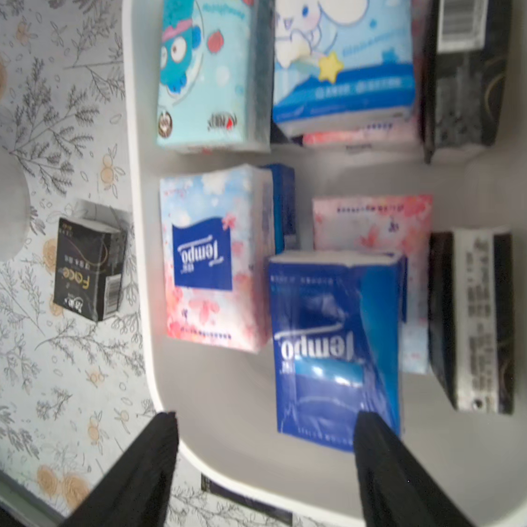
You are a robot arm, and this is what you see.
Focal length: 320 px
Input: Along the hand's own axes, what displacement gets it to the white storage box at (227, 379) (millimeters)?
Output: Left by 23 millimetres, down by 56 millimetres and forward by 69 millimetres.
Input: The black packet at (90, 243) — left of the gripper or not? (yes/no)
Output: Yes.
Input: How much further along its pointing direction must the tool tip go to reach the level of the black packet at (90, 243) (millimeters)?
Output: 135 millimetres.
